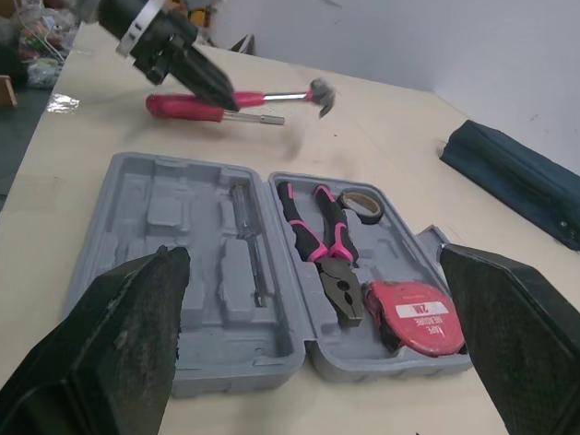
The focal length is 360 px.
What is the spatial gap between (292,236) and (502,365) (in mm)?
210

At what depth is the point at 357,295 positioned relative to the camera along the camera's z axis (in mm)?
246

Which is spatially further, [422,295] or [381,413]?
[422,295]

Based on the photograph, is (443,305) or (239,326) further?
(443,305)

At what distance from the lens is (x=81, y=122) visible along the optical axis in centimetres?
35.7

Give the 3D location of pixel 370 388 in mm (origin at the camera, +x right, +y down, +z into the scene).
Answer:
(48, 102, 214)

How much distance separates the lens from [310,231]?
28.5 centimetres

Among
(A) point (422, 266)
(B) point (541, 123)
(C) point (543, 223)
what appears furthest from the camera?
(B) point (541, 123)

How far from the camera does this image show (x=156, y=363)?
7.4 centimetres

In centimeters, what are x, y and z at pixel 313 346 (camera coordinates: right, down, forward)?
(1.4, 7.4, 20.7)

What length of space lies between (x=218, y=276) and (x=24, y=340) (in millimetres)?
104

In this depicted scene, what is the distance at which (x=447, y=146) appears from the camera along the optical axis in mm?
577

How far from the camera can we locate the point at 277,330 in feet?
0.693

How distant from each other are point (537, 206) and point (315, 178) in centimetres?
33.7

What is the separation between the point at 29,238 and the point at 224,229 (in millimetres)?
125

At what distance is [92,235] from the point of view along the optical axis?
8.64 inches

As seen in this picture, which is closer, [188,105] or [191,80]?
[191,80]

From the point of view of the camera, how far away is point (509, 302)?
0.227ft

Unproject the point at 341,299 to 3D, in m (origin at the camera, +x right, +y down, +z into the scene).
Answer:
(0.034, 0.054, 0.241)

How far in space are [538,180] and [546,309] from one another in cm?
50.8

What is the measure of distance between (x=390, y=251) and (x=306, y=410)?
157mm

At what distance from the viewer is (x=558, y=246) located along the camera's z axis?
45.3cm

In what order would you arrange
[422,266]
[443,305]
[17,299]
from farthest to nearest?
[422,266] → [443,305] → [17,299]
